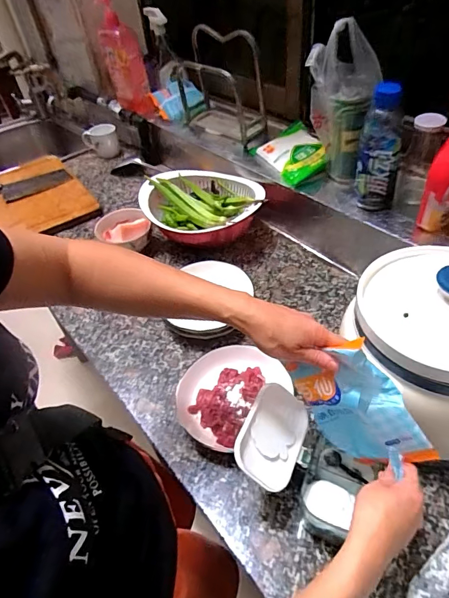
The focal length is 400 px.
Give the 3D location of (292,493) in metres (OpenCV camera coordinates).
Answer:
(0.089, 0.251, 0.522)

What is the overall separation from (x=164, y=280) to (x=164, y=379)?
29.9 centimetres

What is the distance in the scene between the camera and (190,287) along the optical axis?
412 millimetres

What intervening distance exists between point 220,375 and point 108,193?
0.68 m

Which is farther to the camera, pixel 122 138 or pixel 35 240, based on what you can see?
pixel 122 138

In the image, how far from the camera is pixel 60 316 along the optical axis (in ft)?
2.56

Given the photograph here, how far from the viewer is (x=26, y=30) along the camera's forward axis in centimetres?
137.1

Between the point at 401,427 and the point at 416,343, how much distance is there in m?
0.09

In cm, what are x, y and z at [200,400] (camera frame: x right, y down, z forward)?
(-3.6, 15.4, 61.7)

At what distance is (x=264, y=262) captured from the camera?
0.84 meters

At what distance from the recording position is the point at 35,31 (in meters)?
1.32

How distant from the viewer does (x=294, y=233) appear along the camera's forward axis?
89.3 cm

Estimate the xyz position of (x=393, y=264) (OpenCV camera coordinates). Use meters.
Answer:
(0.224, -0.046, 0.516)

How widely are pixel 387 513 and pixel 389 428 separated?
0.264ft

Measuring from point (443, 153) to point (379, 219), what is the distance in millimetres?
146

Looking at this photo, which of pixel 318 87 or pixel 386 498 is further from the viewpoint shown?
pixel 318 87

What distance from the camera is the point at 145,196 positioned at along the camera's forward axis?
0.89 meters

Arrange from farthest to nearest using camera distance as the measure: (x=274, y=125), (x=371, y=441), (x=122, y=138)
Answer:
(x=122, y=138) → (x=274, y=125) → (x=371, y=441)

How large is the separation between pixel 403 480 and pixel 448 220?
0.42m

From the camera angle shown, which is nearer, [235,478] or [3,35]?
[235,478]

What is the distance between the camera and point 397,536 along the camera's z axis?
1.162ft

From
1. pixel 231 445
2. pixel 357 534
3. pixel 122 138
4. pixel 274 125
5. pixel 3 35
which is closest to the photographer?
pixel 357 534

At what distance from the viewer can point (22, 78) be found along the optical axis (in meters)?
1.41
